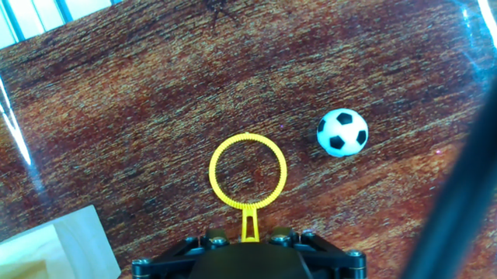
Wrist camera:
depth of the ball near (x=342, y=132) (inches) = 9
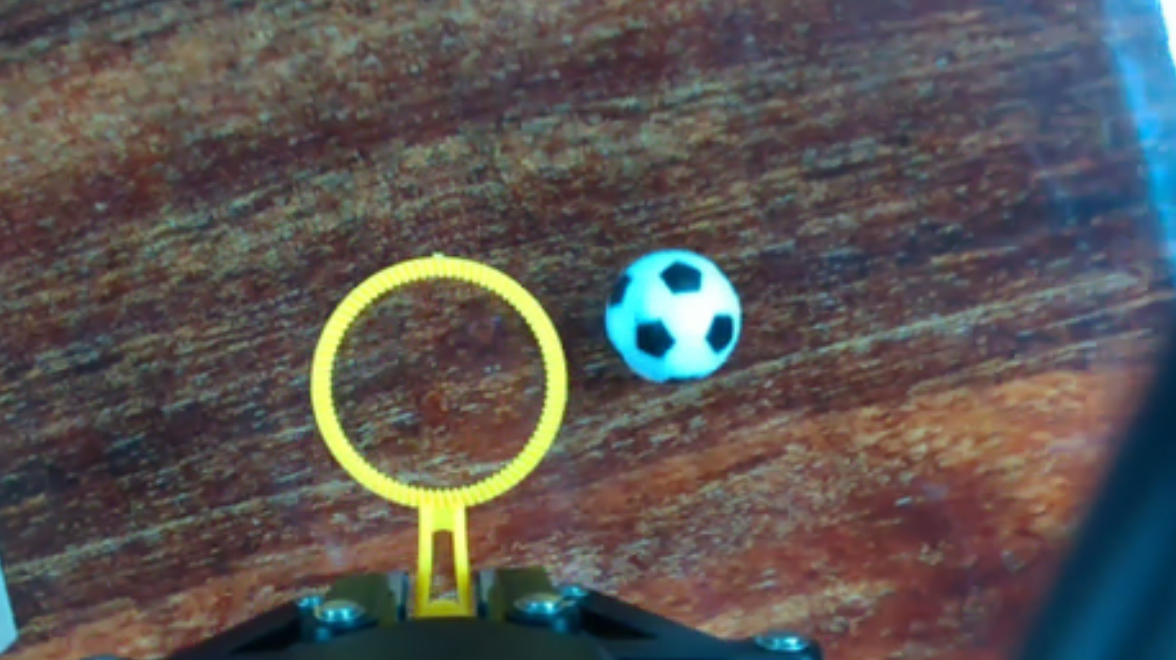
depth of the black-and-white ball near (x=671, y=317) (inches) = 12
